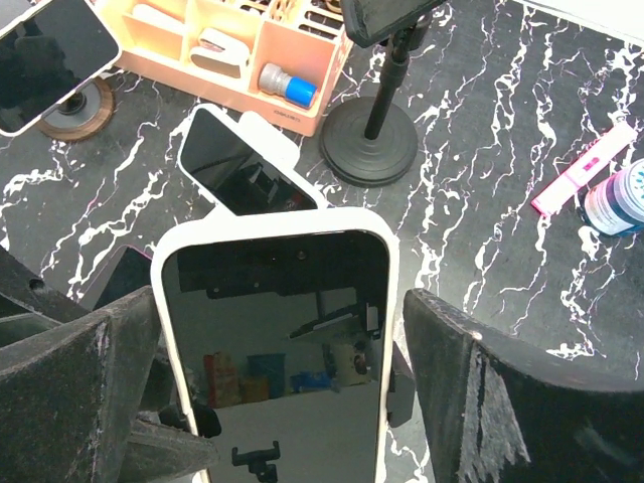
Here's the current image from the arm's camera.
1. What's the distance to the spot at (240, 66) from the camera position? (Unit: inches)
18.9 inches
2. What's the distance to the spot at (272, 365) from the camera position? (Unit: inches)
5.8 inches
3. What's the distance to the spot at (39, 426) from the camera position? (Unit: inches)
3.1 inches
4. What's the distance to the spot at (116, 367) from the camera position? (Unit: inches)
4.3 inches
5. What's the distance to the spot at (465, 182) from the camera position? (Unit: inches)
20.1 inches
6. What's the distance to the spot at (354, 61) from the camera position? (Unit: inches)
21.5 inches
